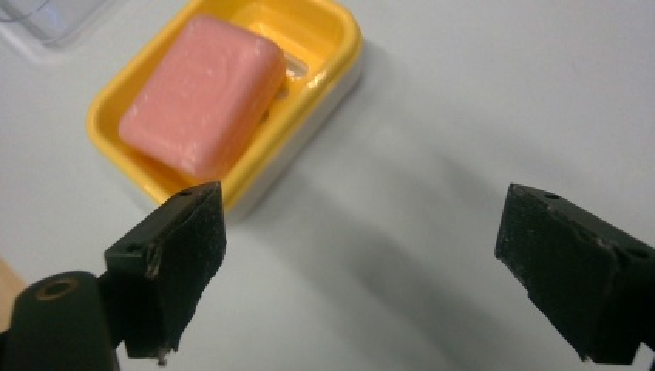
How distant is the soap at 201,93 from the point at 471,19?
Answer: 6.3 inches
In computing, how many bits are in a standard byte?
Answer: Eight bits.
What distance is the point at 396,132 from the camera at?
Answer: 7.2 inches
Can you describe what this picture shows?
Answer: A pink bar of soap sits in a yellow-rimmed dish on a pale surface, with two dark gripper fingers in the foreground and part of a clear container at the top left.
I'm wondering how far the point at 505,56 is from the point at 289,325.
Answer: 7.4 inches
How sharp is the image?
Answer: It is a bit soft and blurry overall.
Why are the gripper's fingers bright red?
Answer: They aren't red; they're black.
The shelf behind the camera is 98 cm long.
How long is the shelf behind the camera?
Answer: The shelf is 98 cm long.
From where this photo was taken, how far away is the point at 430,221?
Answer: 6.6 inches
